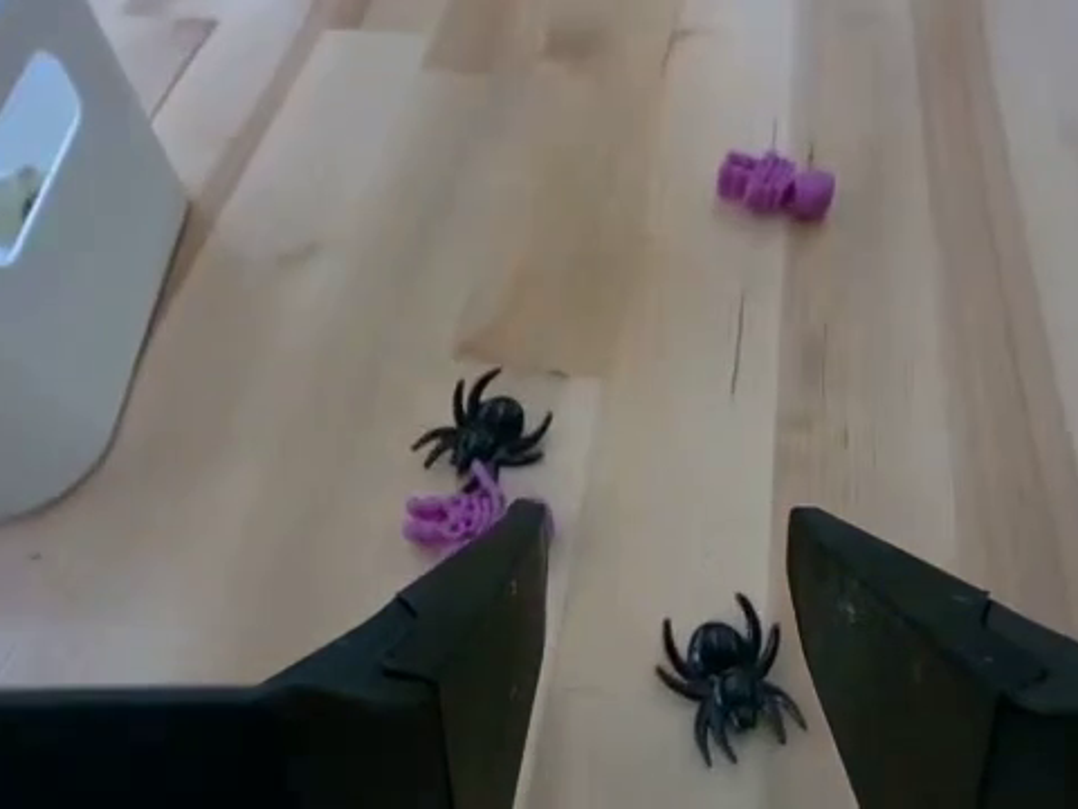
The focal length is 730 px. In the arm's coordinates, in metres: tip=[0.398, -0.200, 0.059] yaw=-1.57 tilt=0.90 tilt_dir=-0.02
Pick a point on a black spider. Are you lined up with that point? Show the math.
Black spider: at (726, 670)
Where the gripper would land, going straight down: (644, 641)
Offset right in the image ≈ 0.017 m
Offset up in the image ≈ -0.007 m
Image right, in the arm's axes = (cos(yaw), sin(yaw)) = (cos(-1.57), sin(-1.57)) = (0.001, -1.000)
Image up, in the arm's axes = (-sin(yaw), cos(yaw)) = (1.000, 0.001)
Move = offset right × image right + offset up × image up = 0.017 × (0.001, -1.000) + (-0.007) × (1.000, 0.001) = (-0.007, -0.017) m
Goal = tip + move = (0.398, -0.200) + (-0.007, -0.017) = (0.391, -0.217) m
Distance to move = √((-0.007)² + (-0.017)²) = 0.018 m
Lined up (within 0.02 m)? 0.018 < 0.02, so yes
